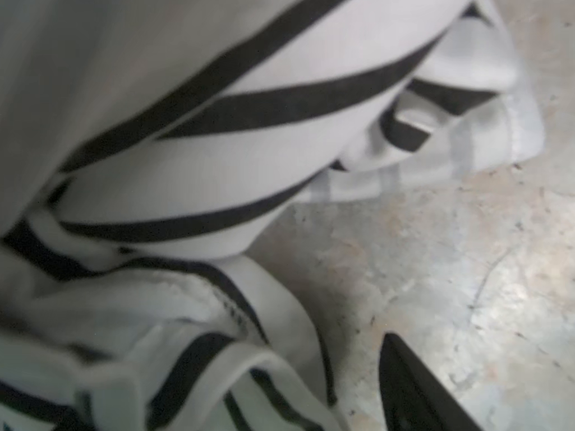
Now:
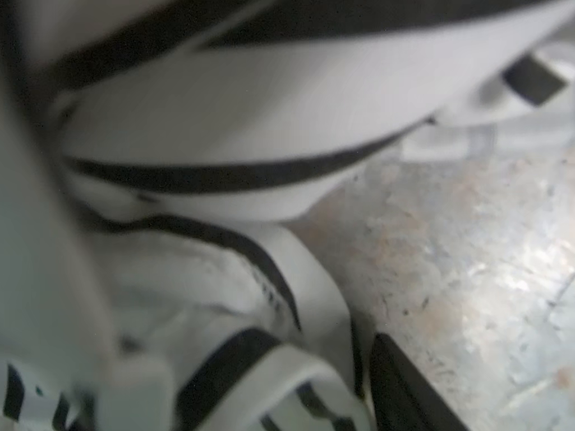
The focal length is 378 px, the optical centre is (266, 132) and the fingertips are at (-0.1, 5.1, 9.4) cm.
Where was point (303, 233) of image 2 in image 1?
[269, 268]
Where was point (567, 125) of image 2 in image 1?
[448, 162]
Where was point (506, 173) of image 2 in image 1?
[419, 202]
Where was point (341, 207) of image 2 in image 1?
[295, 245]
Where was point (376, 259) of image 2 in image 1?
[328, 287]
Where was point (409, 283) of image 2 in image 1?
[357, 304]
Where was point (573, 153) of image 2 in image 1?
[466, 181]
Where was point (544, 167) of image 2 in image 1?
[446, 195]
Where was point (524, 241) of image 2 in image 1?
[441, 257]
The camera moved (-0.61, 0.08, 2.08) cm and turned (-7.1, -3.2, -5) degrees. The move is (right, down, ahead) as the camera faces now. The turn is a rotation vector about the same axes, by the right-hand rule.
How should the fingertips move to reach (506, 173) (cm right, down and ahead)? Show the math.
Same point in image 1: (419, 202)
Lens distortion: small
Without the rotation = (419, 202) rotated by (7.1, 3.2, 5) degrees = (436, 170)
Disparity in x = 436 − 506 = -70 px
Pixels from centre = 436 − 266 = 170 px
Depth = (focal length × move right − pixels from centre × move ahead) / disparity = (378 × (-0.61) − 170 × 2.08) / (-70) = (-230.58 − 353.6) / (-70) = -584.18 / (-70) = 8.3 cm
Right of the camera = (x − centre x) × depth / focal length = (506 − 266) × 8.3 / 378 = 5.3 cm
Down from the camera = (y − centre y) × depth / focal length = (173 − 132) × 8.3 / 378 = 0.9 cm
From the fingertips = (right, down, depth) − fingertips = (5.3, 0.9, 8.3) − (-0.1, 5.1, 9.4) = (5.4, -4.2, -1.1) cm
Would closing now pinch that exact spot? no
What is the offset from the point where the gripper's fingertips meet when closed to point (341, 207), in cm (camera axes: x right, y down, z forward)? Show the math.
Same point in image 1: (295, 245)
Lens distortion: small
Without the rotation = (295, 245) rotated by (7.1, 3.2, 5) degrees = (307, 199)
Disparity in x = 307 − 341 = -34 px
Pixels from centre = 307 − 266 = 41 px
Depth = (focal length × move right − pixels from centre × move ahead) / disparity = (378 × (-0.61) − 41 × 2.08) / (-34) = (-230.58 − 85.28) / (-34) = -315.86 / (-34) = 9.3 cm
Right of the camera = (x − centre x) × depth / focal length = (341 − 266) × 9.3 / 378 = 1.8 cm
Down from the camera = (y − centre y) × depth / focal length = (207 − 132) × 9.3 / 378 = 1.8 cm
From the fingertips = (right, down, depth) − fingertips = (1.8, 1.8, 9.3) − (-0.1, 5.1, 9.4) = (1.9, -3.3, -0.1) cm
Would closing now pinch that exact spot? no
